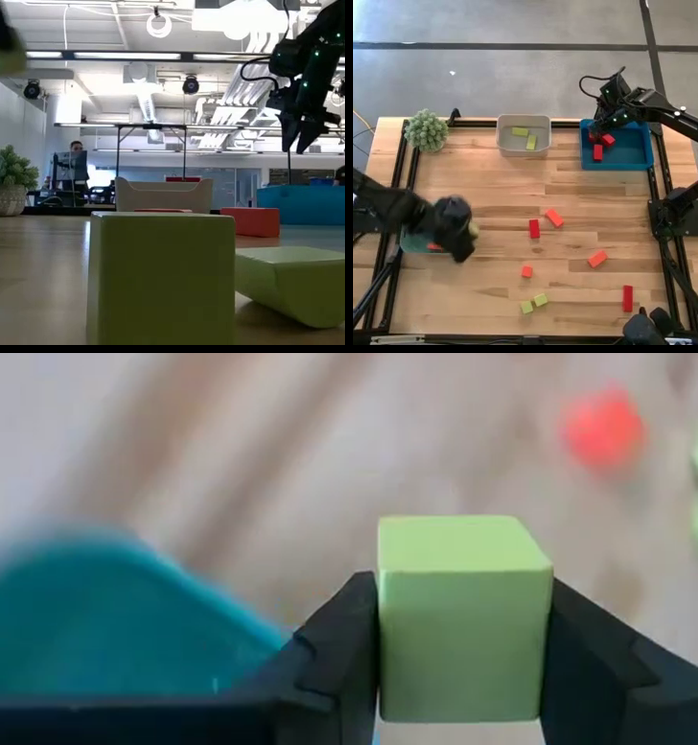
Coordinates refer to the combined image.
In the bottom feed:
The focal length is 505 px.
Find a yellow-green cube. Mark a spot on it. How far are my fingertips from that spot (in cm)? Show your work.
Where the fingertips would meet: pixel (455, 600), depth ≈ 11.0 cm
Yellow-green cube: pixel (463, 615), depth ≈ 8.5 cm
Forward = object depth - fingertip depth = 8.5 - 11.0 = -2.5 cm
Right of the fingertips ≈ -0.1 cm
Down from the fingertips ≈ -0.2 cm
Straight-line distance = sqrt(forward^2 + right^2 + down^2) = sqrt((-2.5)^2 + (-0.1)^2 + (-0.2)^2) = 2.5 cm
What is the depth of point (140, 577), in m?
0.235
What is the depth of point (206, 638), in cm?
23.9
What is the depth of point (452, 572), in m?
0.083
